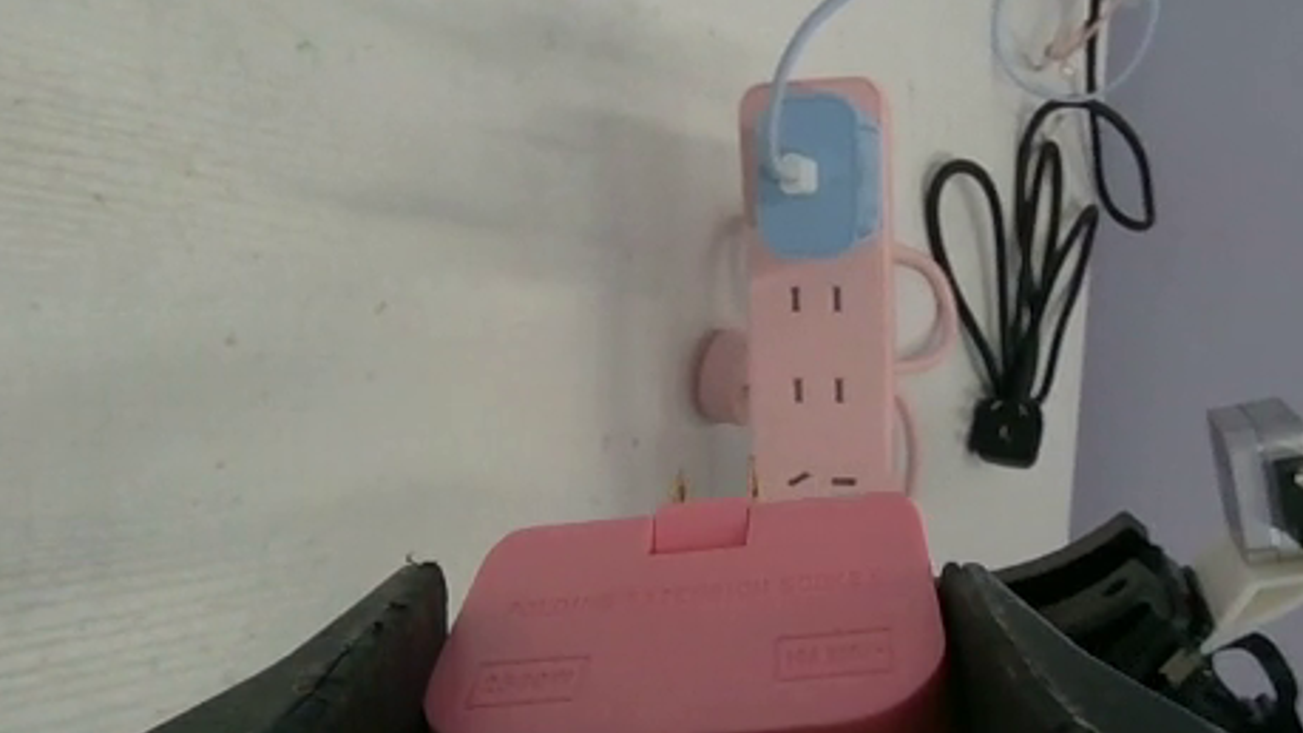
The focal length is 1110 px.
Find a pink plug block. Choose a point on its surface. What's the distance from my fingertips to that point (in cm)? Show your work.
Where the fingertips would meet: at (703, 576), depth ~ 14.8 cm
Pink plug block: at (705, 669), depth ~ 12.5 cm
Forward = object depth - fingertip depth = 12.5 - 14.8 = -2.3 cm
Right of the fingertips ~ 0.1 cm
Down from the fingertips ~ 0.7 cm
Distance = sqrt(forward**2 + right**2 + down**2) = sqrt((-2.3)**2 + 0.1**2 + 0.7**2) = 2.4 cm
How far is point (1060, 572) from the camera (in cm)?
36.2
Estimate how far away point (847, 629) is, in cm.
12.9
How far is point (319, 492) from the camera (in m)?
0.29
